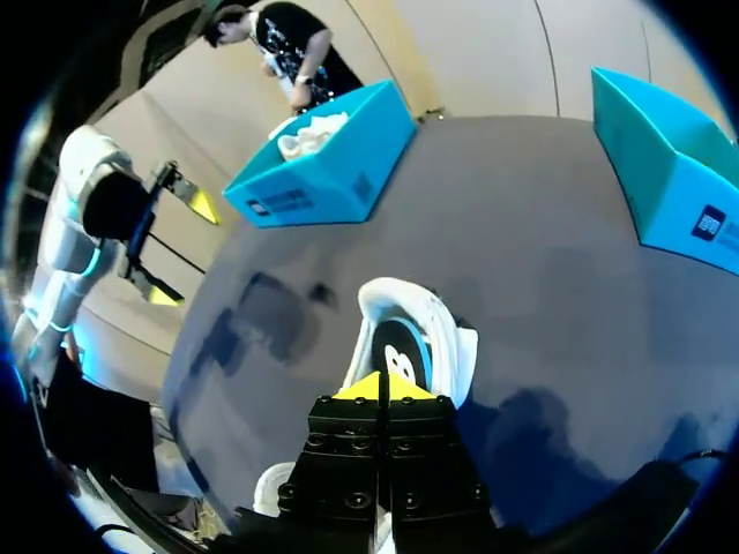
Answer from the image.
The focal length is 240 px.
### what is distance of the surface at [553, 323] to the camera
19.5 cm

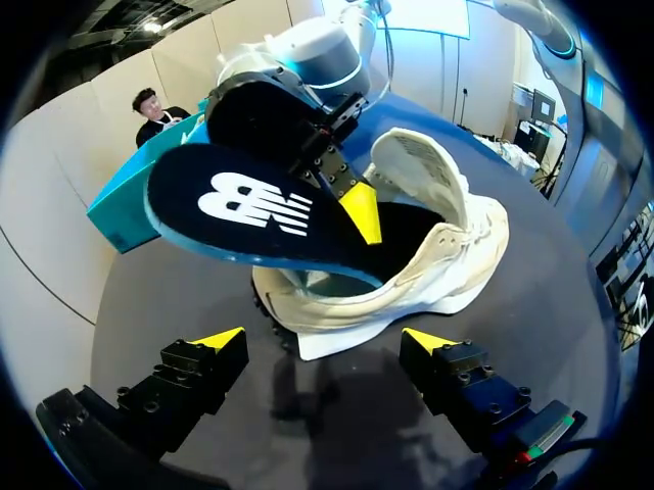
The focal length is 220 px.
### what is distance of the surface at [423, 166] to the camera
12.6 cm

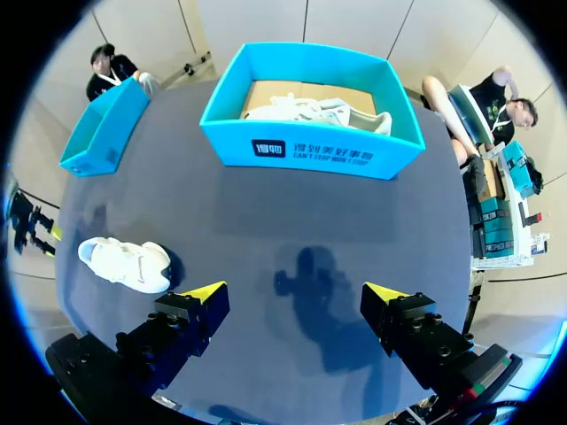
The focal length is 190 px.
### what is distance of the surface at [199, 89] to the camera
42.8 cm

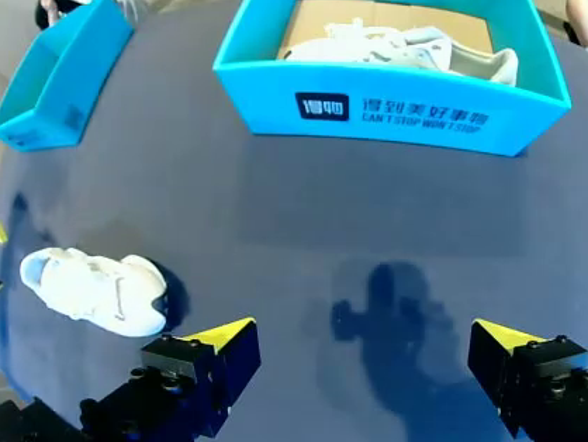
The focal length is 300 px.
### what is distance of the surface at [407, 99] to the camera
26.0 cm

